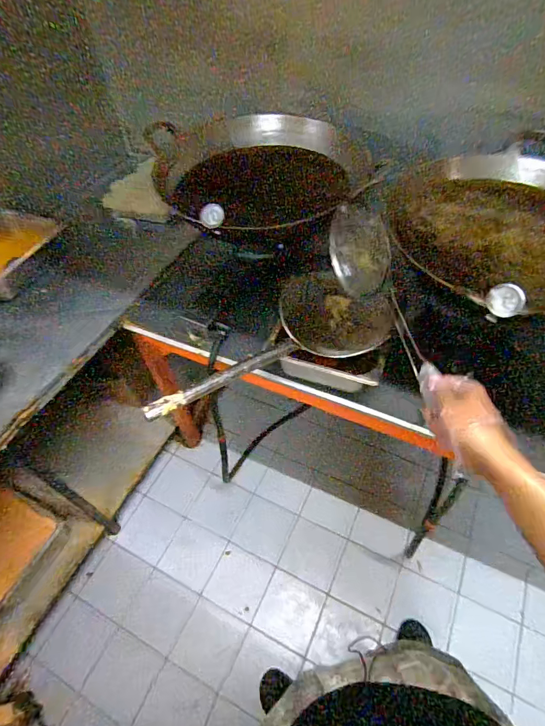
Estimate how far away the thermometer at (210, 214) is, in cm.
90.3
